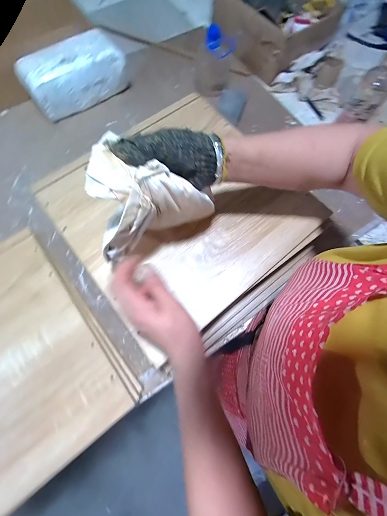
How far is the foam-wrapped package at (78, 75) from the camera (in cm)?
57.2
